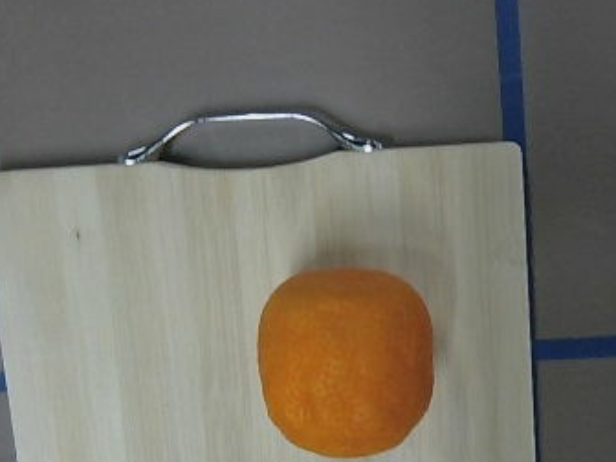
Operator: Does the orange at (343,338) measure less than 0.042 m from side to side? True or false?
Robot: False.
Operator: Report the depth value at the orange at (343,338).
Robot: 0.312 m.
